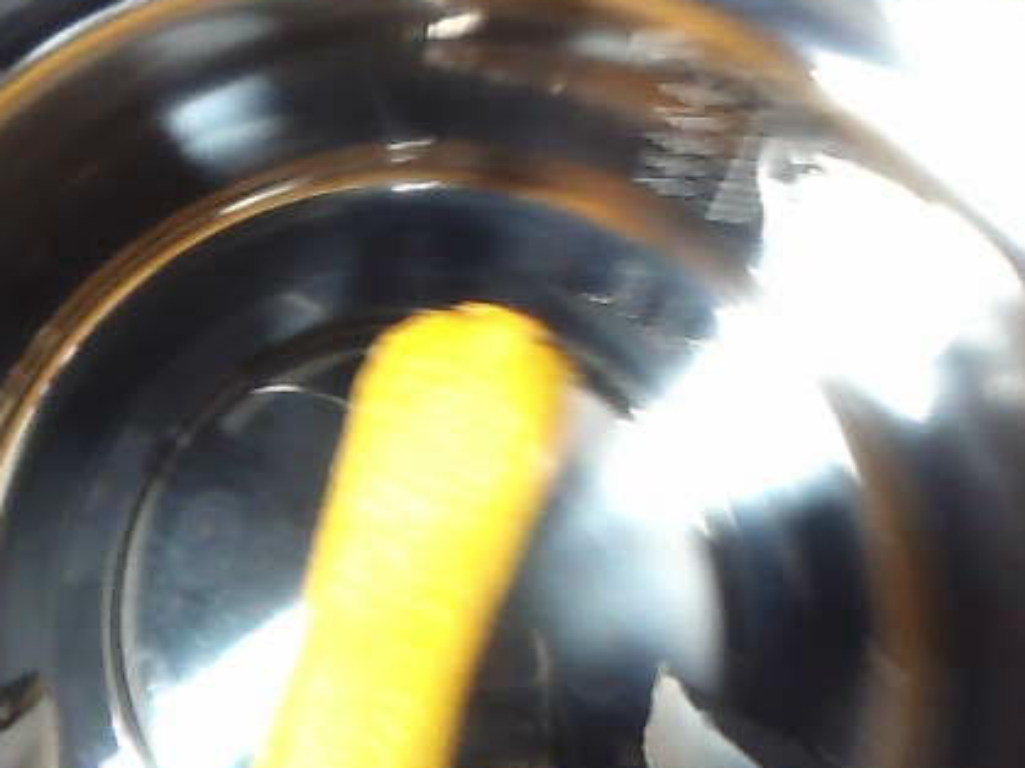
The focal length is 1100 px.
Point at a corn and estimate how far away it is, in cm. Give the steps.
Position in the image: (444, 465)
Edge pixels: (303, 638), (468, 684)
Apparent size = √((468 - 303)² + (684 - 638)²) = 171 px
Real size ≈ 3.1 cm
Depth = focal length · real size / apparent size = 1100 · 3.1 / 171 = 19.9 cm
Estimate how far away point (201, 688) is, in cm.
26.1
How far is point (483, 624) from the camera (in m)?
0.199
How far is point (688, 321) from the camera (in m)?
0.241
